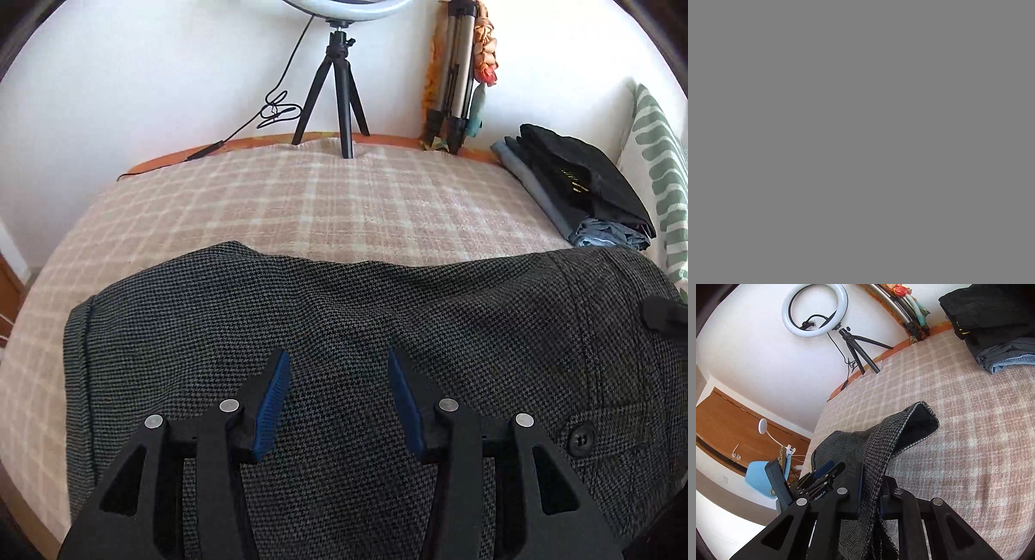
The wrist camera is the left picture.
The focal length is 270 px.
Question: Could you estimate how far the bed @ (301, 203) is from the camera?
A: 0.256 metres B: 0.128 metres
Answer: A

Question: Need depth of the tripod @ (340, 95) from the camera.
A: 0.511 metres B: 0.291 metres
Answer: B

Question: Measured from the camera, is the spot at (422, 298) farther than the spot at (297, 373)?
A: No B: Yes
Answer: B

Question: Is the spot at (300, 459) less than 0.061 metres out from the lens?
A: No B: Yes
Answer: A

